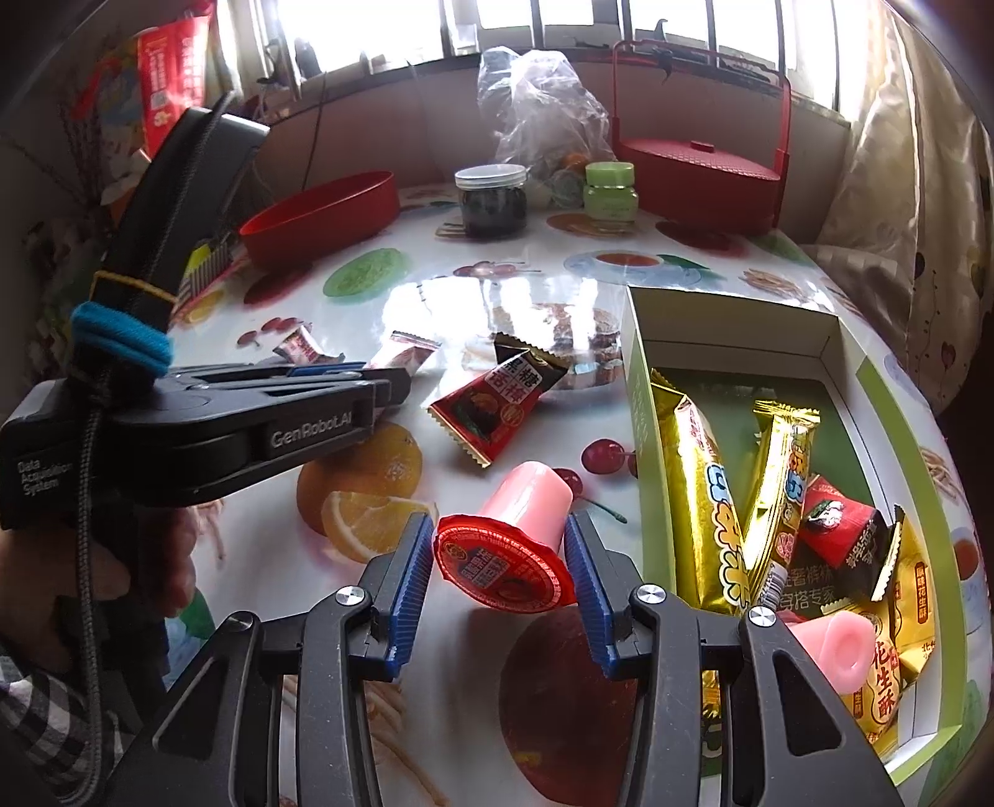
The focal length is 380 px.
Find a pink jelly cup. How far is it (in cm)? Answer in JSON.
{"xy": [498, 553], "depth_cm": 10.1}
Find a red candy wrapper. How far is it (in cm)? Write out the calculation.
Position in the image: (484, 413)
Edge pixels: (456, 439), (540, 349)
Apparent size = √((540 - 456)² + (439 - 349)²) = 123 px
Real size ≈ 5.7 cm
Distance = focal length × real size / apparent size = 380 × 5.7 / 123 = 17.6 cm
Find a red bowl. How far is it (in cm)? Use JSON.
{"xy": [322, 220], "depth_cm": 33.3}
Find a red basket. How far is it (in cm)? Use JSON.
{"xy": [691, 183], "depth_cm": 30.6}
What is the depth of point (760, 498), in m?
0.113
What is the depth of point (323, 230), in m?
0.341
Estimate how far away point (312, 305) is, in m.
0.288
